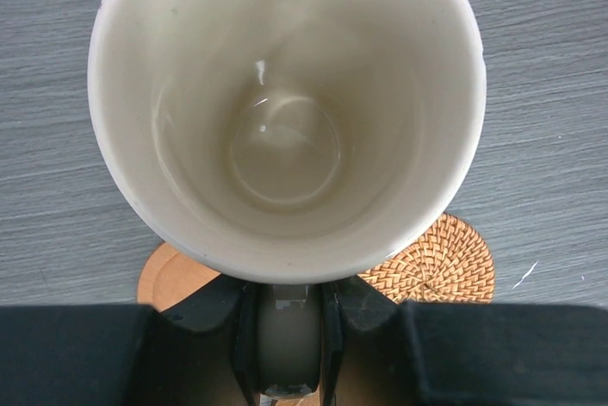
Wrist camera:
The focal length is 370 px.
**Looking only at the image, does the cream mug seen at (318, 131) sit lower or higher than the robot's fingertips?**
higher

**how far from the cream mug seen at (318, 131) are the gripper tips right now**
roughly 2.3 inches

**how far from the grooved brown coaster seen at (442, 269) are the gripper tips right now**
roughly 5.4 inches

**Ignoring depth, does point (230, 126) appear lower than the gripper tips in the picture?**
no

